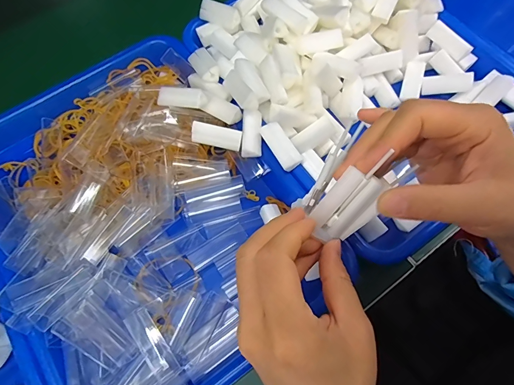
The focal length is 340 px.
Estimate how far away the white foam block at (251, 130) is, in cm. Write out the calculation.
Opposite edges: (252, 109), (251, 157)
Real size ≈ 4.3 cm
Size in the image = √((252 - 251)² + (157 - 109)²) = 48 px
Depth = focal length × real size / size in the image = 340 × 4.3 / 48 = 30.5 cm
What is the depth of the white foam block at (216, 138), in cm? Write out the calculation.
Opposite edges: (191, 131), (241, 141)
Real size ≈ 4.6 cm
Size in the image = √((241 - 191)² + (141 - 131)²) = 51 px
Depth = focal length × real size / size in the image = 340 × 4.6 / 51 = 30.7 cm
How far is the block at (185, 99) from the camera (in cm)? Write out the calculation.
Opposite edges: (158, 96), (207, 100)
Real size ≈ 4.6 cm
Size in the image = √((207 - 158)² + (100 - 96)²) = 49 px
Depth = focal length × real size / size in the image = 340 × 4.6 / 49 = 31.9 cm
